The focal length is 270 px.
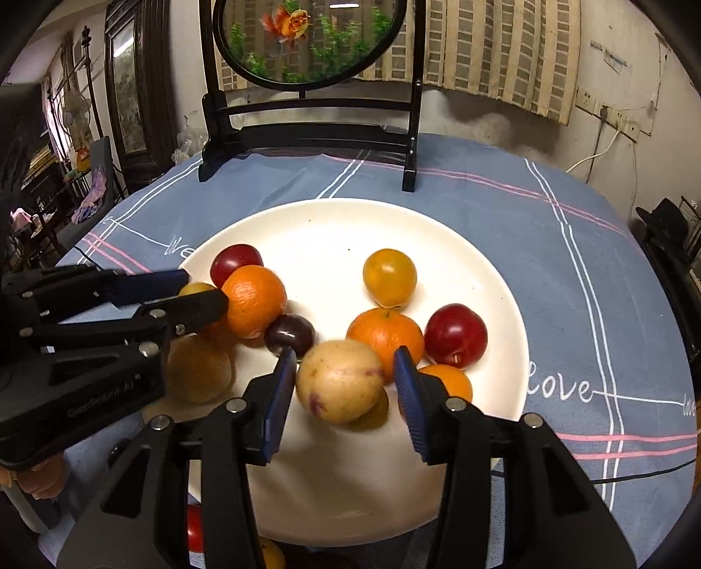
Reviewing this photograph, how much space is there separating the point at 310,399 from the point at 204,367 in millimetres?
73

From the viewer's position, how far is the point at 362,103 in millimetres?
323

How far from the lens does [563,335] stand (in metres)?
0.17

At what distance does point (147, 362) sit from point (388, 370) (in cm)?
10.9

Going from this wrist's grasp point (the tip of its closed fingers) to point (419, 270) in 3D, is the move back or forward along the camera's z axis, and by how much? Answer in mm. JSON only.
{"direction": "forward", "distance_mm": 81}

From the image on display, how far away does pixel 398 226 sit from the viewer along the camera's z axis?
228mm

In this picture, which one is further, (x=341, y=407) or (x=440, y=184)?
(x=440, y=184)

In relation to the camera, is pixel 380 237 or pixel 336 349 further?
pixel 380 237

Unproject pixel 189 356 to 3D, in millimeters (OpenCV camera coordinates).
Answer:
(-90, 40, 132)

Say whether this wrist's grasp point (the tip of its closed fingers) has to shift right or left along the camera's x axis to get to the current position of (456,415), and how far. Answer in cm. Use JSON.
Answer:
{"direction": "right", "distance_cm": 3.1}

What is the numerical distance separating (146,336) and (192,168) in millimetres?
464

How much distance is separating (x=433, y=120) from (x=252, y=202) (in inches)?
33.42

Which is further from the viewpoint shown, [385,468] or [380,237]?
[380,237]

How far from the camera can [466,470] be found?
48 mm

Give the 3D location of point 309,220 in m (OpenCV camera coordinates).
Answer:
(-0.035, -0.060, 0.241)

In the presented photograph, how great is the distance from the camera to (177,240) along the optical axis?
0.25 m

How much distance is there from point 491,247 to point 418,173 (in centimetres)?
17.2

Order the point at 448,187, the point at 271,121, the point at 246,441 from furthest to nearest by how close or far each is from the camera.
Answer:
1. the point at 271,121
2. the point at 448,187
3. the point at 246,441

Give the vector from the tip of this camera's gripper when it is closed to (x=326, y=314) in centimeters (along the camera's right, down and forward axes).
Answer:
(-1.6, -1.7, 6.2)

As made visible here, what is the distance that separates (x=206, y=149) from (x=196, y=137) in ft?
3.73

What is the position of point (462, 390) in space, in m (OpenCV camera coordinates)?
(0.056, 0.050, 0.115)

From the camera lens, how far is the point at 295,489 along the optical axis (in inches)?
4.37

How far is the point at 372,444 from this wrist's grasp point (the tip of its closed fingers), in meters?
0.05

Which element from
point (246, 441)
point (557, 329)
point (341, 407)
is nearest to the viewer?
point (246, 441)

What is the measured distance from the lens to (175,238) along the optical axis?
26.0 cm

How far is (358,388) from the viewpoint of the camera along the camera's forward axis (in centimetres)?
9.9

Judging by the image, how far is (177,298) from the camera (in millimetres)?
107
